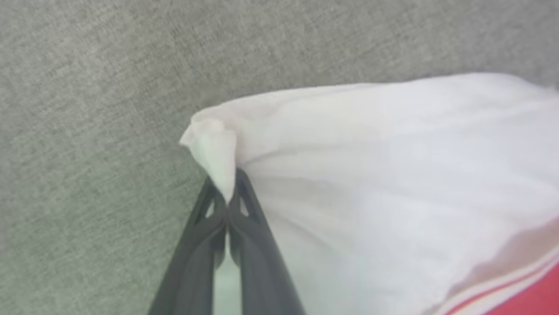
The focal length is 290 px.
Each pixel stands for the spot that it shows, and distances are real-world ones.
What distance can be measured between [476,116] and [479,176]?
2.1 cm

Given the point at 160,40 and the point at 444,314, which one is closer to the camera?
the point at 160,40

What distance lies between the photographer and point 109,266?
0.101m

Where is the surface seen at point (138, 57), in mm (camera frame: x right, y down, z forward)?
(-48, -34, 95)

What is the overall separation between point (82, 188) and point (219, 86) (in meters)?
0.061

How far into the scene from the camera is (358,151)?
0.108m

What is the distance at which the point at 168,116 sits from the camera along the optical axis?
0.322 ft

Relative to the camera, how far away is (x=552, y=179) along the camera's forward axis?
0.382 feet

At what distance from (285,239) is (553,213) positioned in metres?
0.100

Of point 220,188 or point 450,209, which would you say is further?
point 450,209

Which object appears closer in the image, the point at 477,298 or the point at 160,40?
the point at 160,40

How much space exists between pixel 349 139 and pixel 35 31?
11.6 centimetres

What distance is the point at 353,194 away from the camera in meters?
0.110

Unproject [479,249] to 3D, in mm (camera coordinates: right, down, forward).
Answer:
(73, 34, 117)

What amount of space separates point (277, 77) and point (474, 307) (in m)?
0.115

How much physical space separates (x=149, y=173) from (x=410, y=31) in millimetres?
103

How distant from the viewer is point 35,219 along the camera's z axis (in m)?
0.095

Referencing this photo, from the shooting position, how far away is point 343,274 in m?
0.113

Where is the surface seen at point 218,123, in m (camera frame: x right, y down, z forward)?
(-0.021, -0.012, 0.100)

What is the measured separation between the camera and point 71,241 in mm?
98

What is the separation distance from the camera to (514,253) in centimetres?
11.9
